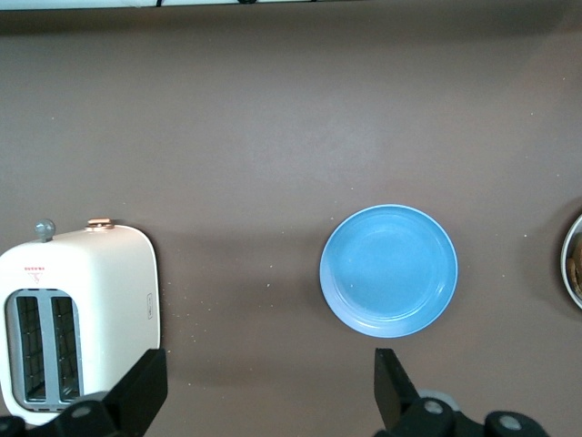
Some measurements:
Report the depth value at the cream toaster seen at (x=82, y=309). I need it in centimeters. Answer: around 39.6 centimeters
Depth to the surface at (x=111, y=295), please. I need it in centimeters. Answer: around 42.1 centimeters
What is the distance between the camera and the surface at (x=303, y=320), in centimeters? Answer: around 55.1 centimeters
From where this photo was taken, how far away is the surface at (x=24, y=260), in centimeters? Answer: around 39.4 centimeters
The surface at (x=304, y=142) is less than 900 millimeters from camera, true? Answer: yes
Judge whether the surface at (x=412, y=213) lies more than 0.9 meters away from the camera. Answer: no
